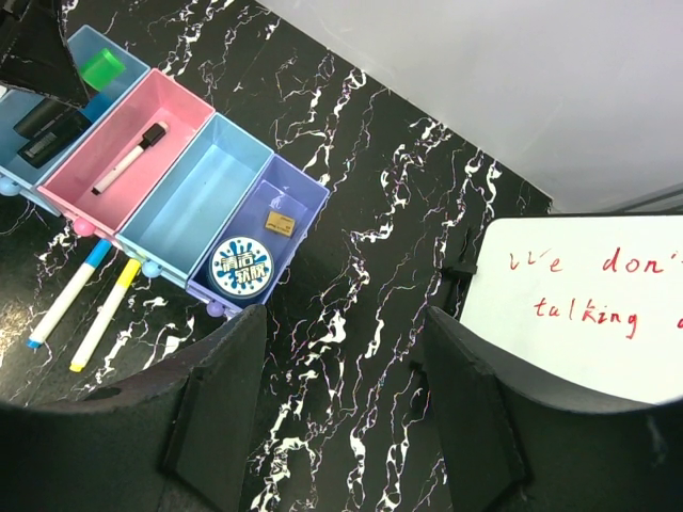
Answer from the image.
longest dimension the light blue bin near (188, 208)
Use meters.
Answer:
0.179m
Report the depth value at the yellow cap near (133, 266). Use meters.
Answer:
0.445m
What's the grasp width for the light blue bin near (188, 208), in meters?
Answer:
0.087m
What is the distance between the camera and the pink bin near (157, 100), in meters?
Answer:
0.469m
